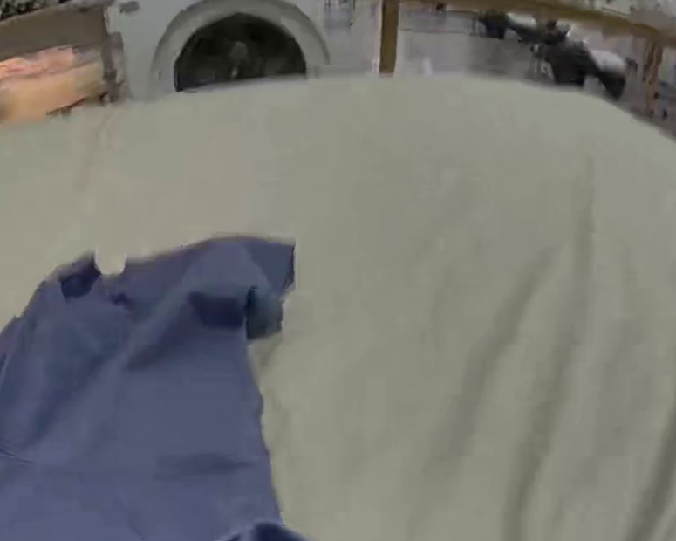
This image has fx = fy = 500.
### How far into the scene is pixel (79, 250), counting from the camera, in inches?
13.3 inches.

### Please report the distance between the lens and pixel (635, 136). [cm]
66.2 centimetres.

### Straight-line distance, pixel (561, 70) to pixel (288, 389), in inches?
167.3 inches.

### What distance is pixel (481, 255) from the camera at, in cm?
34.6 centimetres.

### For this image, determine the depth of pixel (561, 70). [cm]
365.8 centimetres.

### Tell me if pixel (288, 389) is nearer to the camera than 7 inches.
No.

